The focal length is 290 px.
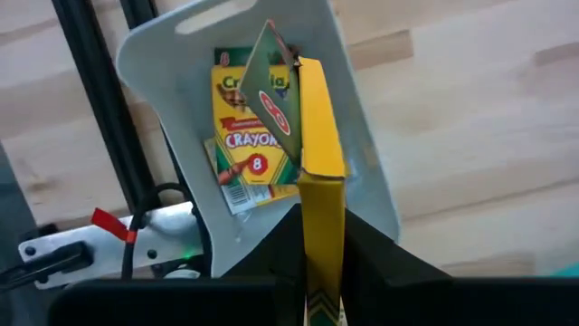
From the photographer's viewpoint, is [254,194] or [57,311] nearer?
[57,311]

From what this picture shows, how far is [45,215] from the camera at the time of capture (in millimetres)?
292

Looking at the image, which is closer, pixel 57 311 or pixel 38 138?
pixel 57 311

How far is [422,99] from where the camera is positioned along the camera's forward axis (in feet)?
0.829

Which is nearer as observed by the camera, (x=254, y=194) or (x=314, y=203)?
(x=314, y=203)

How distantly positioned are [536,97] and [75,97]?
1.336 ft

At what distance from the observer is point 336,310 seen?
79 mm

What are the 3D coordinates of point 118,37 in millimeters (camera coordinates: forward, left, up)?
(252, 150, 111)

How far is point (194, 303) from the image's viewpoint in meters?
0.036

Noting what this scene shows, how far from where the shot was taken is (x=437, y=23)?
0.240 m

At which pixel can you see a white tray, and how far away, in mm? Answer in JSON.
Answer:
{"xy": [363, 181], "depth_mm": 268}

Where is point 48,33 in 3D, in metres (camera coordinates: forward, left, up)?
(0.255, 0.214, 0.116)

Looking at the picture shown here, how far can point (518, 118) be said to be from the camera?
9.90 inches

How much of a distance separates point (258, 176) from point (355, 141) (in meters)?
0.091

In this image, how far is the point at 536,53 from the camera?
0.789ft

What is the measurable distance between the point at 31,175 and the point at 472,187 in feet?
1.384

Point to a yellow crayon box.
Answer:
[322,136]

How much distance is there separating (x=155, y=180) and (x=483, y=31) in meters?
0.317

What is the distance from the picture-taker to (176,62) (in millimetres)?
218
